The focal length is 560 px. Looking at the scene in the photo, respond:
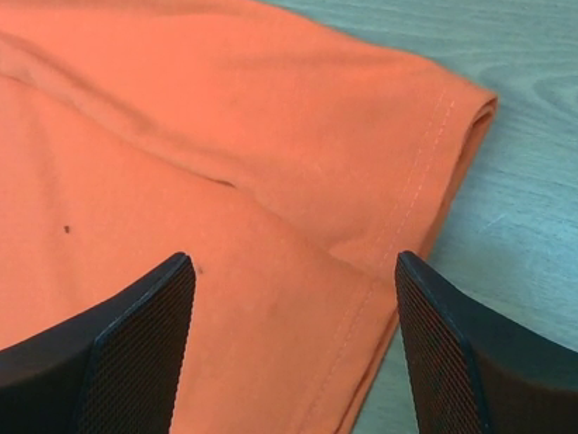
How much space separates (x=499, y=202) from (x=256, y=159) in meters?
0.104

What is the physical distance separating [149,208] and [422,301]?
18.1cm

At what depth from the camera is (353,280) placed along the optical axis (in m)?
0.230

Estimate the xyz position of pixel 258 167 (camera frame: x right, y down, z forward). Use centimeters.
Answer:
(-1.3, -2.2, 24.4)

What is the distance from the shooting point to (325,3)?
0.254m

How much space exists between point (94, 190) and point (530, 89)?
0.209 meters

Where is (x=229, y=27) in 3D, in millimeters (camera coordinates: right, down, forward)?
(-28, -90, 261)

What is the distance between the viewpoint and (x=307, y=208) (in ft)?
0.761

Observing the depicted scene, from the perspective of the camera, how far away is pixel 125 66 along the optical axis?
28.0cm

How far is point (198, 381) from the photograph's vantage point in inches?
9.90

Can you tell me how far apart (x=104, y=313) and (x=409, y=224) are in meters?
0.137

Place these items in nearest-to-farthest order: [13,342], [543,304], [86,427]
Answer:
[86,427] → [543,304] → [13,342]

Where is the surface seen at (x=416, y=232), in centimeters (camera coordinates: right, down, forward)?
(4.9, 0.6, 21.3)

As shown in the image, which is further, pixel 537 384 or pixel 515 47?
pixel 515 47

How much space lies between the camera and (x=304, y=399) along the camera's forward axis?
0.766ft

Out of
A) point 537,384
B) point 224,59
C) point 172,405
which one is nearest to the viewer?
point 537,384

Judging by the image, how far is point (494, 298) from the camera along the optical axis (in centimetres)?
21.9

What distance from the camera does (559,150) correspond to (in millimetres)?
215

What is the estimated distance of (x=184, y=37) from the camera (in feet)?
0.886

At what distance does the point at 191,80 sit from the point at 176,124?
2.2cm

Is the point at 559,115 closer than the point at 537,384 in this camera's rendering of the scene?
No

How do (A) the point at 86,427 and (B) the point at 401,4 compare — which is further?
(B) the point at 401,4

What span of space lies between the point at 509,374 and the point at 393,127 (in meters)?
0.164
